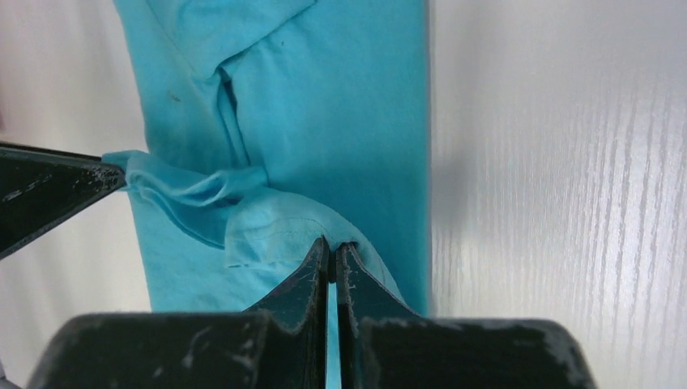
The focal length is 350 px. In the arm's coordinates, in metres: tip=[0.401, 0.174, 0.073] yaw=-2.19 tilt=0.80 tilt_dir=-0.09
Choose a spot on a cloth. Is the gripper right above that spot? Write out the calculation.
Cloth: at (282, 81)
Where the gripper would land: (377, 218)
Offset right in the picture ~ -0.056 m
Offset up in the picture ~ 0.073 m
Picture right, in the arm's axes = (cos(yaw), sin(yaw)) = (cos(-2.19), sin(-2.19)) = (-0.580, -0.814)
Picture up, in the arm's axes = (-sin(yaw), cos(yaw)) = (0.814, -0.580)
Move = offset right * picture right + offset up * picture up = -0.056 * (-0.580, -0.814) + 0.073 * (0.814, -0.580) = (0.092, 0.003) m
Target = tip + move = (0.401, 0.174) + (0.092, 0.003) = (0.493, 0.177) m
Length of the move = sqrt(0.092**2 + 0.003**2) = 0.092 m
Lined up (within 0.02 m)? 0.092 >= 0.02, so no
